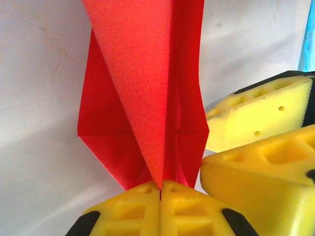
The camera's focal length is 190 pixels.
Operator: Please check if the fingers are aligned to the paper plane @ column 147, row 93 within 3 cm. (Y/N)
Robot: N
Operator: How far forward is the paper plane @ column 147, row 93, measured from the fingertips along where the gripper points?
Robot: roughly 0.7 cm
